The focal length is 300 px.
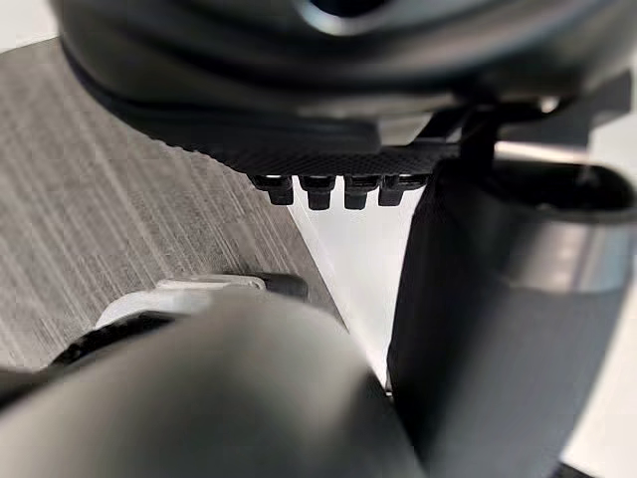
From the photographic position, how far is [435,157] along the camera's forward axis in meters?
0.066

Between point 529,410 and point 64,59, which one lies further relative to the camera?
point 64,59

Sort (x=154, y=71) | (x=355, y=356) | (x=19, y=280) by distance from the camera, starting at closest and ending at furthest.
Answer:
(x=154, y=71), (x=355, y=356), (x=19, y=280)

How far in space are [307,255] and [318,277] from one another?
54 mm

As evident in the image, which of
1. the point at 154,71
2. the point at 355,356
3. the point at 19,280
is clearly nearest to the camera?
the point at 154,71

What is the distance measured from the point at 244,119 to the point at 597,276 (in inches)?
2.34

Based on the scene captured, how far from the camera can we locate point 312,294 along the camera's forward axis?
63.6cm

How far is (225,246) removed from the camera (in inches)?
22.93

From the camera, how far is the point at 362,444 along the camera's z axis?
6.2 centimetres

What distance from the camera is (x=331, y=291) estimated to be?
0.636 m

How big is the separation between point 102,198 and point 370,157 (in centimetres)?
61.2

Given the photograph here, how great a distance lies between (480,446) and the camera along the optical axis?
5.4cm

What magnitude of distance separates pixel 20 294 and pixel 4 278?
34mm

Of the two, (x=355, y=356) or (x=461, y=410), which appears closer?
(x=461, y=410)

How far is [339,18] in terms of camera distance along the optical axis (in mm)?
39

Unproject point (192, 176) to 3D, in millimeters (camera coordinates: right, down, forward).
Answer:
(-271, -149, 573)

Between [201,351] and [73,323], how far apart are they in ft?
1.897

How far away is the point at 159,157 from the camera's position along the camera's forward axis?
556mm

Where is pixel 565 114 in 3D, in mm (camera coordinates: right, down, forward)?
(34, -21, 44)

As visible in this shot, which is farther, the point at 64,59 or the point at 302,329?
the point at 64,59

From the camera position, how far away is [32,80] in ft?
1.624

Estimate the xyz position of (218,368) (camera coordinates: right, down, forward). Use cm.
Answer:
(-3.0, 3.0, 7.7)

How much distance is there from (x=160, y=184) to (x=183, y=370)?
577 millimetres
